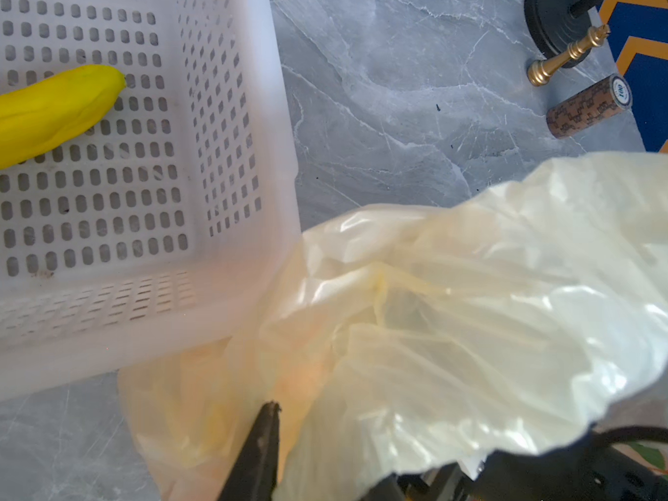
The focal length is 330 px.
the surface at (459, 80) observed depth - 0.372 meters
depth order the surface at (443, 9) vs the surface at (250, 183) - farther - the surface at (443, 9)
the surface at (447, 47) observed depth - 0.370 meters
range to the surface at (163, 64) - 0.232 meters
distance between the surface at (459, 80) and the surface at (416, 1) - 0.093 meters
